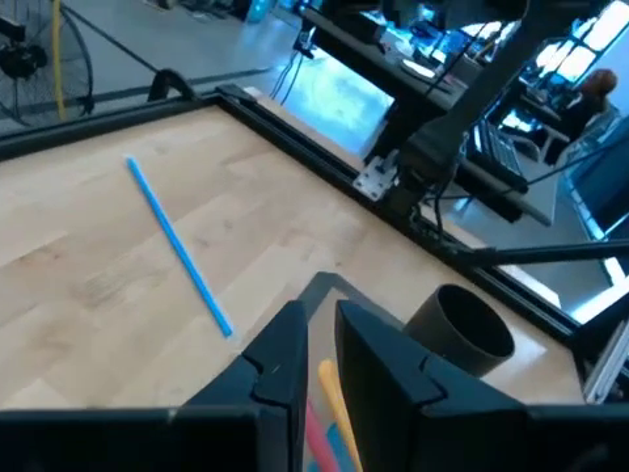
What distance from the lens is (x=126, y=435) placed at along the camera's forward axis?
3.4 centimetres

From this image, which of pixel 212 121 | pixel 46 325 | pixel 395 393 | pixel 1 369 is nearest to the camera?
pixel 395 393

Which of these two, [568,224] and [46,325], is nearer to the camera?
[46,325]

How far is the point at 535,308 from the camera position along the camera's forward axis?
2.363 feet

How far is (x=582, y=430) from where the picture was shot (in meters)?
0.04

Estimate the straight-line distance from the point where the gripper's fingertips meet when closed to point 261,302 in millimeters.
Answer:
343

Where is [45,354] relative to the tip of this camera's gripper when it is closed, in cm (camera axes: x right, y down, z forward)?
(-19.9, 6.7, 18.3)

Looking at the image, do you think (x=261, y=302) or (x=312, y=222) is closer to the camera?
(x=261, y=302)

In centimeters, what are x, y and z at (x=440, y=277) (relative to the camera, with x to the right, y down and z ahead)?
(19.5, 6.5, 67.9)

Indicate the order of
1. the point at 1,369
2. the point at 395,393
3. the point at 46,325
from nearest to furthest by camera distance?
the point at 395,393 → the point at 1,369 → the point at 46,325

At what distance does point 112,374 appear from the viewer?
0.31 m

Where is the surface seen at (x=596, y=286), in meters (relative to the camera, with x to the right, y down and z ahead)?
(2.264, 0.408, 3.590)

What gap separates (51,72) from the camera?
60.66 inches

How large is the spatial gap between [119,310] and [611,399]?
0.76 metres

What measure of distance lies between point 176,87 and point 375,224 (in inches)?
15.44

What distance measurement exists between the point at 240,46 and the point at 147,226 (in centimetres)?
413.3

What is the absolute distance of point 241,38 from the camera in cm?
431.3

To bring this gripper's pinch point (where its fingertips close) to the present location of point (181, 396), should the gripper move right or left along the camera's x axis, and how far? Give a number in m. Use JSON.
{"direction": "left", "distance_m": 0.106}

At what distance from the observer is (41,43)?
1492 mm

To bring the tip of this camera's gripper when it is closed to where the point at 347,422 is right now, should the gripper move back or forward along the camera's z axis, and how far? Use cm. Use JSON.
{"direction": "forward", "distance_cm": 17.8}

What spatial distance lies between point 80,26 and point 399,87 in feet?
9.06

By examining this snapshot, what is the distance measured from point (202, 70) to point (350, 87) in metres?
1.52

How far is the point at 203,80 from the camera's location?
3099 millimetres

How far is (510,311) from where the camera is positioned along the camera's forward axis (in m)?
0.71

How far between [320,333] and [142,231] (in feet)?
0.71

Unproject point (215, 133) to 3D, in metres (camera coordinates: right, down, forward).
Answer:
(-0.159, -0.165, 0.670)
